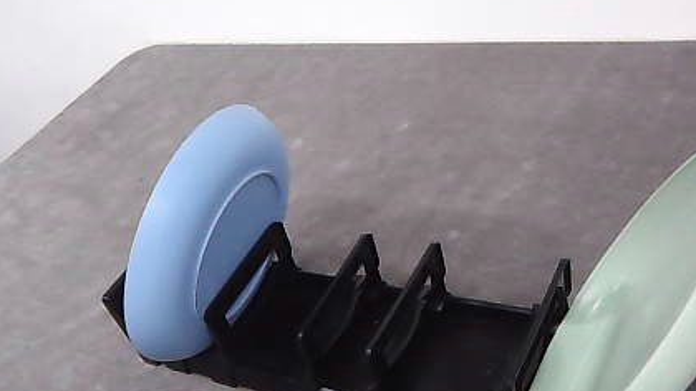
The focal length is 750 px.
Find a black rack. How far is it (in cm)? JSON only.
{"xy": [431, 363], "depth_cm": 53.0}
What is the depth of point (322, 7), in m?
0.903
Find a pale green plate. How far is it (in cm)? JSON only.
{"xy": [660, 300], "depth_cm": 42.8}
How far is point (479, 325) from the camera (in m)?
0.539
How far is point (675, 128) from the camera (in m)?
0.622
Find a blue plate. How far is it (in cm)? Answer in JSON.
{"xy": [221, 189], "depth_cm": 49.0}
